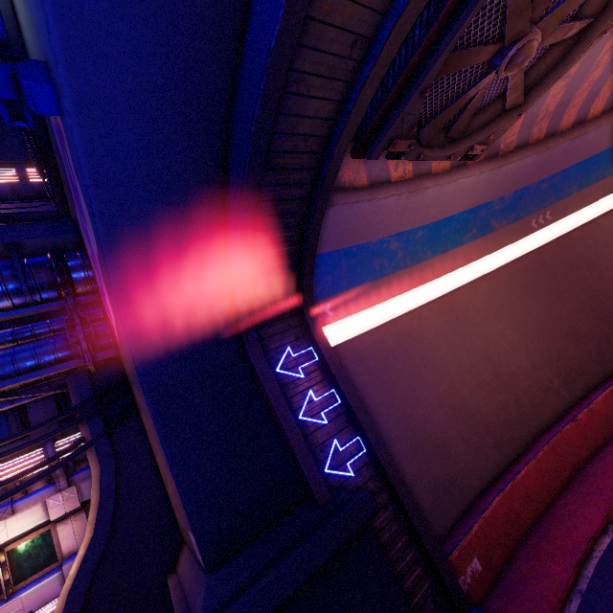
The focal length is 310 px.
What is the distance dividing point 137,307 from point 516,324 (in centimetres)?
1463

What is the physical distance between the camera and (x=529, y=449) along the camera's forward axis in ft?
36.5

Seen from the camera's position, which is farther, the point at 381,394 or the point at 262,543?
the point at 381,394

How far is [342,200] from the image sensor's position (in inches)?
351

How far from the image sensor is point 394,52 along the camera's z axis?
5.50 metres

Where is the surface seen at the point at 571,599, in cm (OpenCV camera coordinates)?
(611, 675, 707)

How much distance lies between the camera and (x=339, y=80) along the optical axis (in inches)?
227

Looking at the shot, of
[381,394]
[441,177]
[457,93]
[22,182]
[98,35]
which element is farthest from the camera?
[22,182]

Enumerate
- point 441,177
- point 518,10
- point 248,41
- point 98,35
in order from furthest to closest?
point 441,177 > point 518,10 > point 248,41 > point 98,35

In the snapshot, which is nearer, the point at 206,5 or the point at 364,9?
the point at 206,5

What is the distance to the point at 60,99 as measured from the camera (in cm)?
454

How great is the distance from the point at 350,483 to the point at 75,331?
32.6ft

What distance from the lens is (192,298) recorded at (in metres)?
7.54

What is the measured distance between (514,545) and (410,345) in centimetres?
651

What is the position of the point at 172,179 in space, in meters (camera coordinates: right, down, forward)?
(-2.62, -2.49, 6.01)

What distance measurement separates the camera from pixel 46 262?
1019 centimetres

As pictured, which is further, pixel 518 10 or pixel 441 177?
pixel 441 177

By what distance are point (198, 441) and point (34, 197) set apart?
10.6 meters

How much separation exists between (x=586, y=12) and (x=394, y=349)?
9.99 meters

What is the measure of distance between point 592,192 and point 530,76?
37.8ft

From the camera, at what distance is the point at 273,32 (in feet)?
14.1

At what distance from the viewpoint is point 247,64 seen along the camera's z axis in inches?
195

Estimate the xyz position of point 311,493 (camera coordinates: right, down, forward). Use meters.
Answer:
(0.13, 4.48, 7.33)
